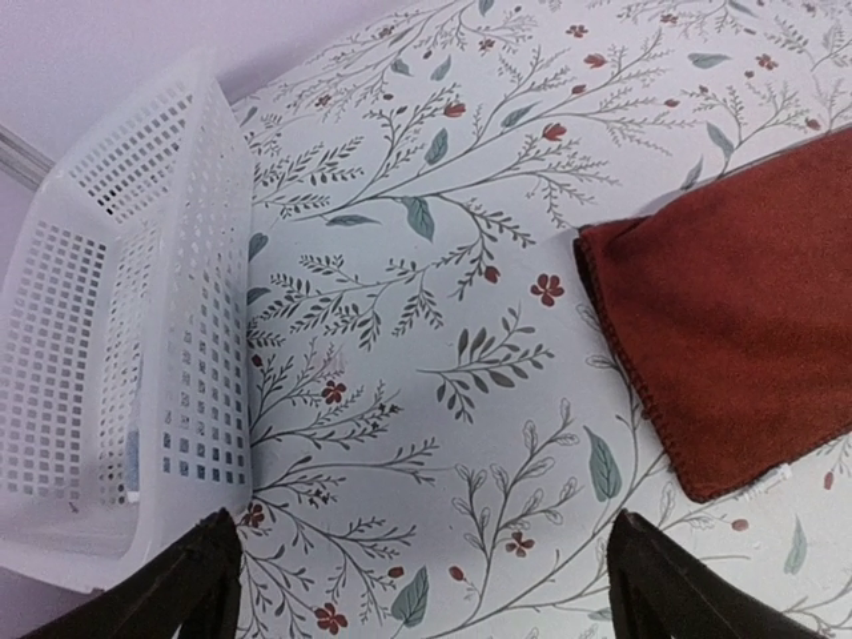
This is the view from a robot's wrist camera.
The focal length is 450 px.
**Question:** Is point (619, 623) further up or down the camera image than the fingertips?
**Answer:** In the camera image, point (619, 623) appears further down.

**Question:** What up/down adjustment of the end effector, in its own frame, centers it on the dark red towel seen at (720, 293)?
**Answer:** That's 1.8 cm up, gripper frame.

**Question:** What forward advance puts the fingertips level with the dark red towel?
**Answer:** About 10.4 cm along the axis.

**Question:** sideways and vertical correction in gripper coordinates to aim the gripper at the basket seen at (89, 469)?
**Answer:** Move 27.6 cm left and 15.5 cm down.

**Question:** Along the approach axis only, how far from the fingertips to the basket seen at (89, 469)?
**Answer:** 14.5 cm ahead.

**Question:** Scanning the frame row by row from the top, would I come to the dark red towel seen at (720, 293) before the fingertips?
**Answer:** Yes.

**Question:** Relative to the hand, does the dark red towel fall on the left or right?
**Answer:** Confirmed: right.

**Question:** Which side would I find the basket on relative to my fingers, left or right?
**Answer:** Left, judging by the image.

